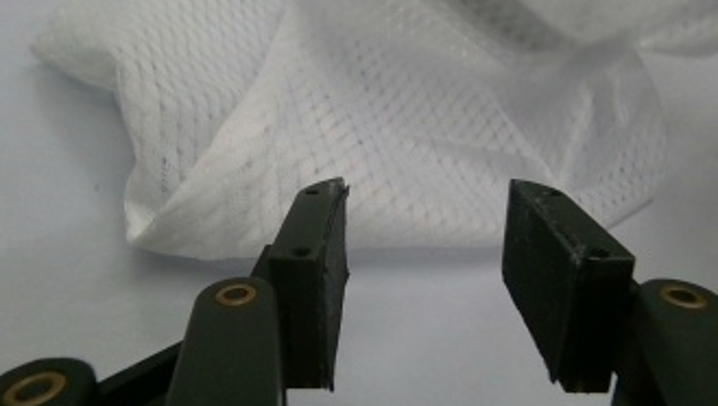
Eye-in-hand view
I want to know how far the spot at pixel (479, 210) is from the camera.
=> 7.2 inches
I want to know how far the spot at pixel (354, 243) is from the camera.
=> 6.3 inches
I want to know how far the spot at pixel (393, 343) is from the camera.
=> 6.4 inches
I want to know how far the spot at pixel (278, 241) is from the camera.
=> 3.2 inches
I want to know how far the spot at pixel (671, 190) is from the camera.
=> 10.3 inches
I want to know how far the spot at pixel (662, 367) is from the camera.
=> 2.3 inches
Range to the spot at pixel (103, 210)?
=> 5.9 inches
